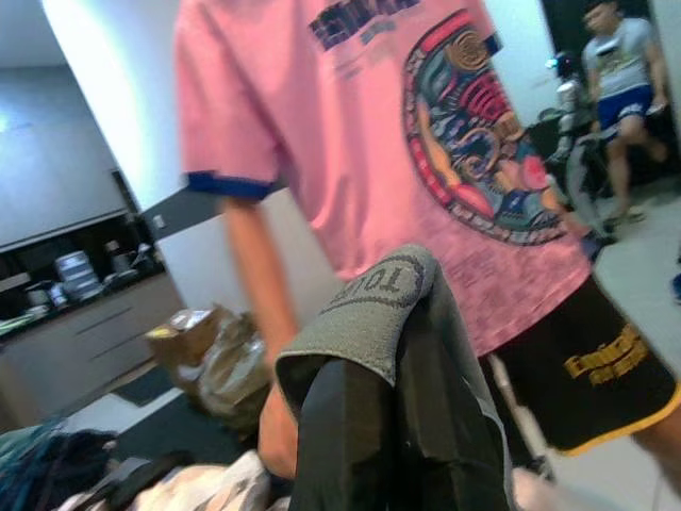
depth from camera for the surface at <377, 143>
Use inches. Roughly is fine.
about 22 in
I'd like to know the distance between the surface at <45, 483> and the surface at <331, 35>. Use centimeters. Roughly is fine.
about 106 cm
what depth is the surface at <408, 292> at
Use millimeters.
about 95 mm
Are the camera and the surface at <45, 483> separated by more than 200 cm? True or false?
false
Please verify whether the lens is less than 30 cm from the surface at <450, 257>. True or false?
false
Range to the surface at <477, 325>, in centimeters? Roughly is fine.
about 58 cm
